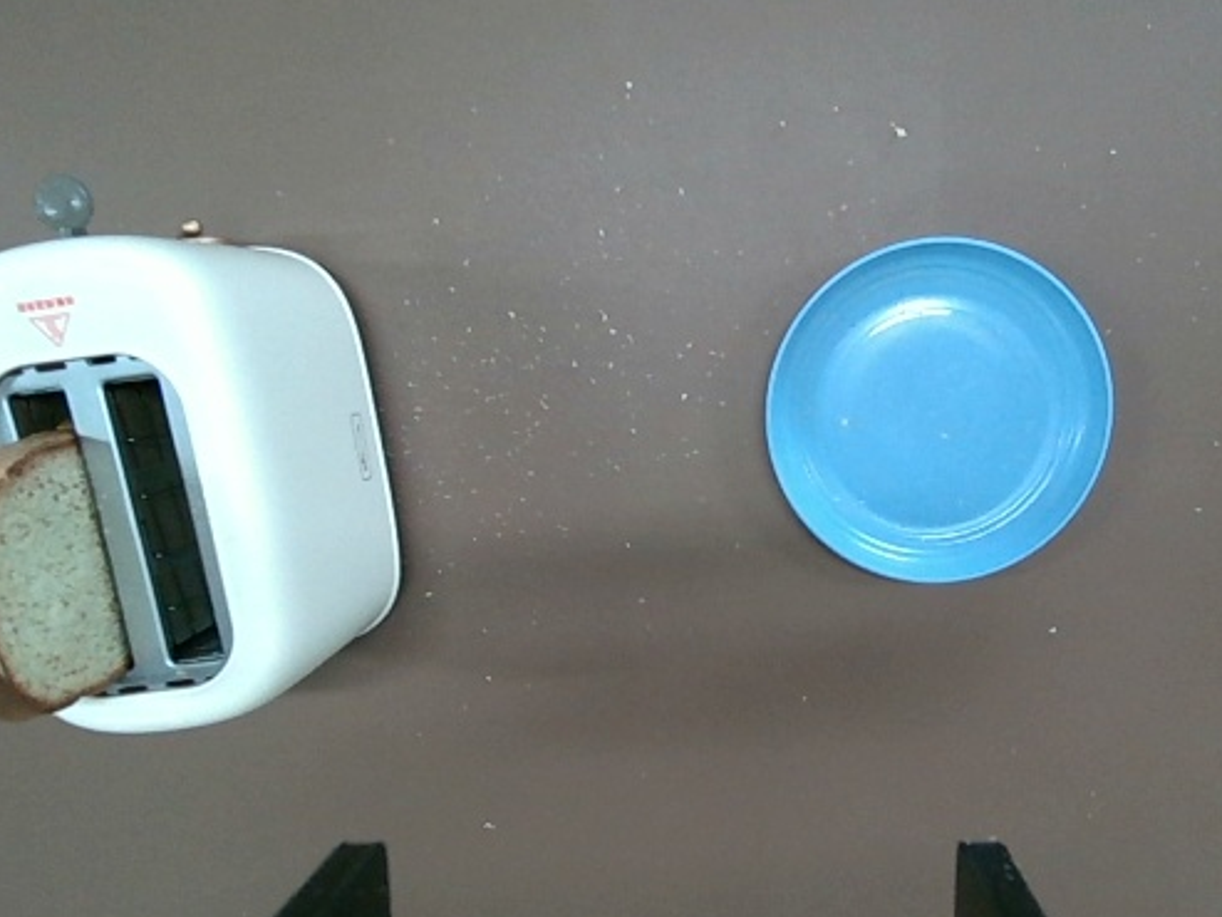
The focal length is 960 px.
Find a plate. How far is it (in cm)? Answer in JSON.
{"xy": [940, 390], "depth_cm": 56.2}
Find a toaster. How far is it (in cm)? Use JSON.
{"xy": [202, 363], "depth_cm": 40.7}
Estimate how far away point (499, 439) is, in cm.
57.3
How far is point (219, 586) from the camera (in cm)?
42.1
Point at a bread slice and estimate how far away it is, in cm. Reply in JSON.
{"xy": [30, 638], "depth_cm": 37.3}
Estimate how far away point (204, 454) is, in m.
0.41
